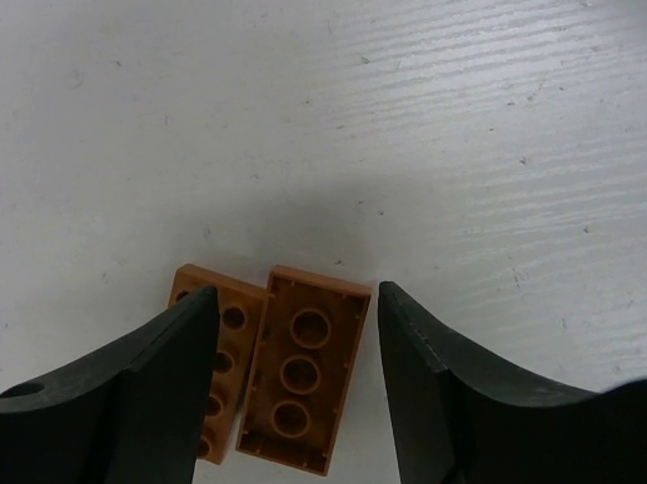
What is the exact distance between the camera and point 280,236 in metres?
0.16

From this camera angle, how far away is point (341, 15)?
5.82 inches

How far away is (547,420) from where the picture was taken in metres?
0.04

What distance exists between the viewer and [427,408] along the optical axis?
0.08 meters

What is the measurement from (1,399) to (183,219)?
4.04 inches

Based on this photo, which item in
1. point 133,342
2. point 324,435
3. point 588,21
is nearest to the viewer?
point 133,342

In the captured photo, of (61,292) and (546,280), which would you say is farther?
(61,292)

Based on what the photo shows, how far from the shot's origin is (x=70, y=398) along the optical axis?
0.219 feet

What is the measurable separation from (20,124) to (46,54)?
26 mm

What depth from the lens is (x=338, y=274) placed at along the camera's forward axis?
163 mm

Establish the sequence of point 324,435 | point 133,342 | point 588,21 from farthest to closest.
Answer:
point 324,435, point 588,21, point 133,342

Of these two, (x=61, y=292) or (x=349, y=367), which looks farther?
(x=61, y=292)

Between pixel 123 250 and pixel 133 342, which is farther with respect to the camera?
pixel 123 250

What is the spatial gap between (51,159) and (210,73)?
0.213 ft

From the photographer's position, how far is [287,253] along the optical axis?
164mm

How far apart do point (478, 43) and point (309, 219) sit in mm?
74

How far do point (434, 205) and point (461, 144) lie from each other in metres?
0.02

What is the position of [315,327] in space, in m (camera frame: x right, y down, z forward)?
(-0.002, 0.026, 0.154)

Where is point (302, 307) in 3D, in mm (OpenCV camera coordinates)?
(-7, 20, 154)

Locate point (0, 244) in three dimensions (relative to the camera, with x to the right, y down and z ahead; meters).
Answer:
(-0.118, 0.001, 0.178)

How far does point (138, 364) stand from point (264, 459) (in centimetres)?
9.3

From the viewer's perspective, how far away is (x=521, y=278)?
15.5cm

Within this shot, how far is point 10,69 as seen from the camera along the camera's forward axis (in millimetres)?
165
